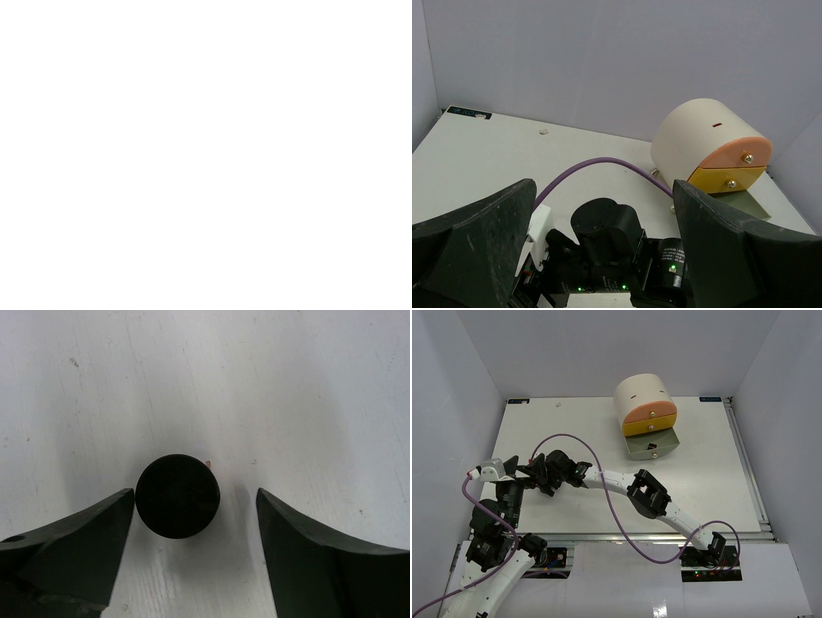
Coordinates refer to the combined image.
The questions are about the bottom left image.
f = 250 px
The estimated depth of the small black jar @ 178,496 from the camera is 131 mm.
Compared with the fingertips, the small black jar @ 178,496 sits off to the side by 8 mm left.
